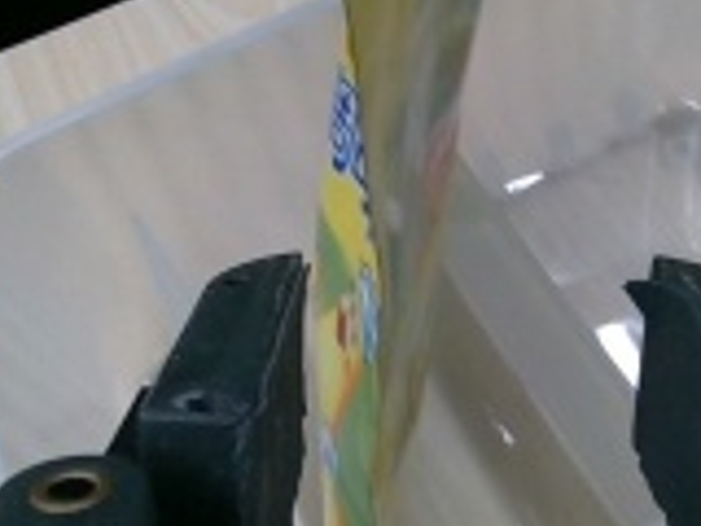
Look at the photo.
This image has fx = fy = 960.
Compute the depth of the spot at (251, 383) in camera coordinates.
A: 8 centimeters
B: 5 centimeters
A
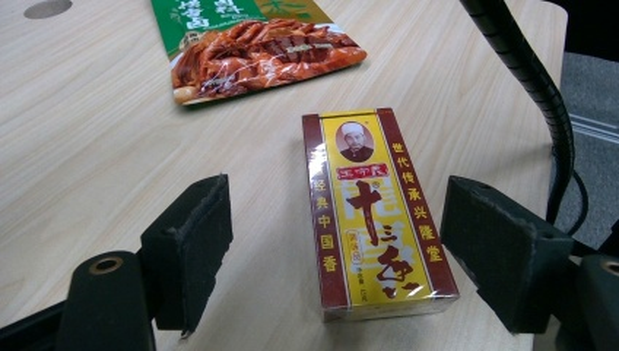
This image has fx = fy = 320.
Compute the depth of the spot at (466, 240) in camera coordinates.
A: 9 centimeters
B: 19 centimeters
A
